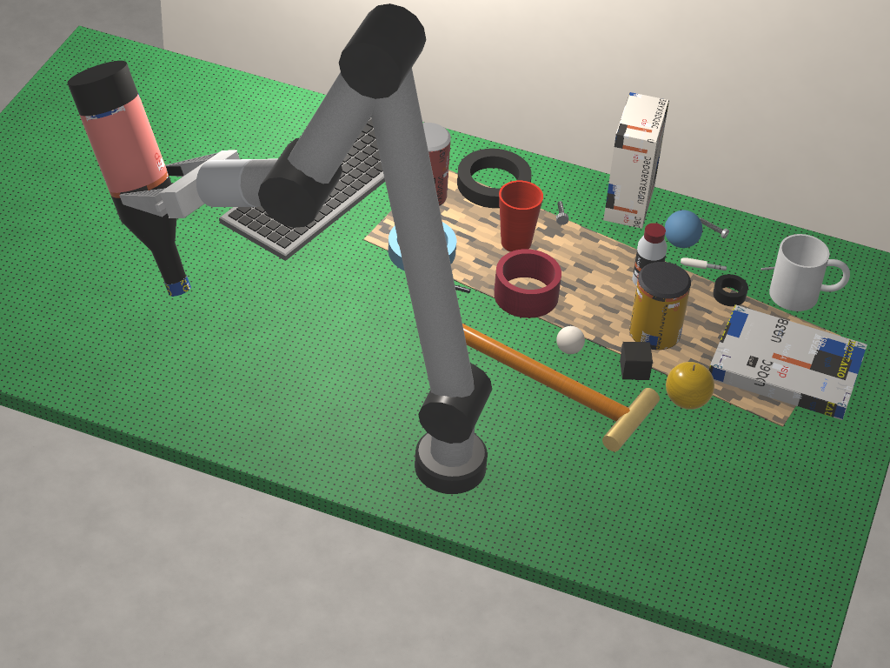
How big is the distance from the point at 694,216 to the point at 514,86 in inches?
23.91

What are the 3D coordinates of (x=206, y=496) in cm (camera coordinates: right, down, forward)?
(-42.0, 28.5, 333.4)

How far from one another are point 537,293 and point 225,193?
61.0 centimetres

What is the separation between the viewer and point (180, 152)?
2.95 m

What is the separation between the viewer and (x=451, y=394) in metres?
2.38

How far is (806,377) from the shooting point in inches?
103.55

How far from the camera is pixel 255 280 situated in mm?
2752

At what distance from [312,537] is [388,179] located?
1.24 meters

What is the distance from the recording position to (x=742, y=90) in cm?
314.1

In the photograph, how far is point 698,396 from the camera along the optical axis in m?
2.57

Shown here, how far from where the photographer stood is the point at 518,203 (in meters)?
2.81

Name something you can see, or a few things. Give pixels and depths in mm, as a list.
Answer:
- cube [636,360]: 2620 mm
- plug [700,263]: 2811 mm

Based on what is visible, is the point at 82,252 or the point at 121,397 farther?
the point at 82,252

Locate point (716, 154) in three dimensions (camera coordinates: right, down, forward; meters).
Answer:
(0.466, -0.308, 3.247)

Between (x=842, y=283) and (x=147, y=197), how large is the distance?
41.59 inches

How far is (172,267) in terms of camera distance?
2395mm

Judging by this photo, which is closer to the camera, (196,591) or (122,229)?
(122,229)

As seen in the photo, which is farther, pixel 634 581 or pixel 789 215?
pixel 789 215
